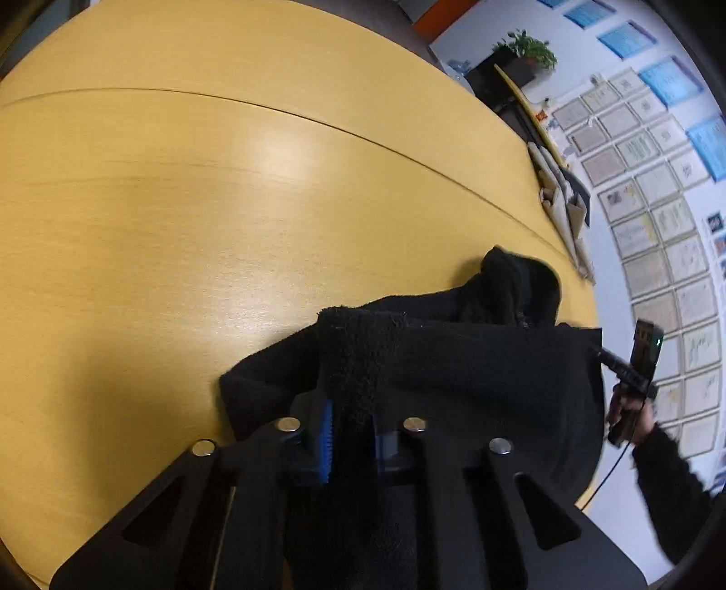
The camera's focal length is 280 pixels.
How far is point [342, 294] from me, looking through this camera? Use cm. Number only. 16.8
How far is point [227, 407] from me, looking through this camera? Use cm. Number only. 11.5
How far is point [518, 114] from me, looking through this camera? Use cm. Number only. 129.5
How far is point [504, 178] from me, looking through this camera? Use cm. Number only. 37.2
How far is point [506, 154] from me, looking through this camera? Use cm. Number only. 42.6
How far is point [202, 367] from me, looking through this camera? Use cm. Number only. 11.8
